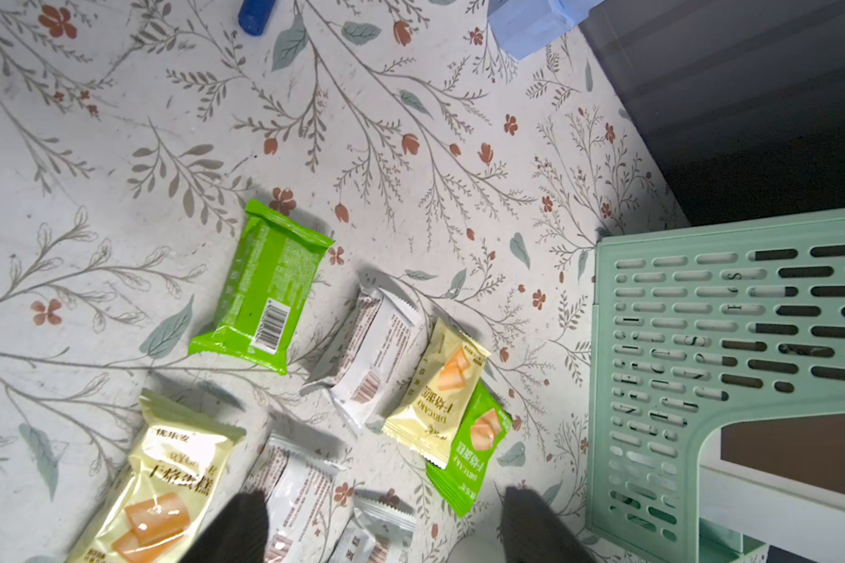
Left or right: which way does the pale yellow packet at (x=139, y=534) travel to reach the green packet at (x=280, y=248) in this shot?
right
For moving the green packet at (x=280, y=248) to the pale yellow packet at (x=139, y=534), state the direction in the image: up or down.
down
